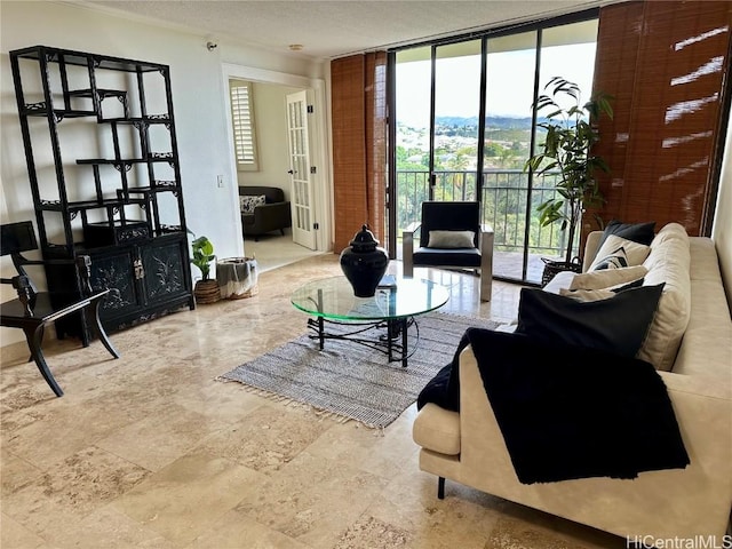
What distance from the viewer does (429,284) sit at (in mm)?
3363

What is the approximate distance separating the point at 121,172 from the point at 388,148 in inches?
113

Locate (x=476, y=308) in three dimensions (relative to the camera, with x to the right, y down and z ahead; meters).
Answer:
(0.92, 0.28, 4.08)

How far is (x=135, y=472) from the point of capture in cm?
206

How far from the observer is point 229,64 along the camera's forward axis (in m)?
4.70

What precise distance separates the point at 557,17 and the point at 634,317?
136 inches

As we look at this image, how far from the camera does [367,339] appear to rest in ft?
11.1

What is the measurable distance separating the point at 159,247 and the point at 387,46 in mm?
3068

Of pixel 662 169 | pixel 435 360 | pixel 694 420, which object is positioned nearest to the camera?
pixel 694 420

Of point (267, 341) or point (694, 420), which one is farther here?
point (267, 341)

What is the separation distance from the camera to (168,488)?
1.96m

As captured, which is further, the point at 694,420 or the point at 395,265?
the point at 395,265

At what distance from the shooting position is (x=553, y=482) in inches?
60.8

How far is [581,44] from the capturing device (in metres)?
4.10

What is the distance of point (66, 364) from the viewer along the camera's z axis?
10.3 feet

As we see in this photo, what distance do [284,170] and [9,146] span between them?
4.48 meters

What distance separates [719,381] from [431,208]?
351cm

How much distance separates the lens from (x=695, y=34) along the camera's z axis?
335 centimetres

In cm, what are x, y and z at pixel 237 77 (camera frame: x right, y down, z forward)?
(-127, -195, 484)

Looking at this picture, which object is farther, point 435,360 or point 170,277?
point 170,277

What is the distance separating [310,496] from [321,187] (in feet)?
15.3

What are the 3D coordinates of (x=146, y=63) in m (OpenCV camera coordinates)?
(-1.61, -1.55, 3.60)

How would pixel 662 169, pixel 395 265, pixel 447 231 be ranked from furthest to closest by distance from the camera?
1. pixel 395 265
2. pixel 447 231
3. pixel 662 169
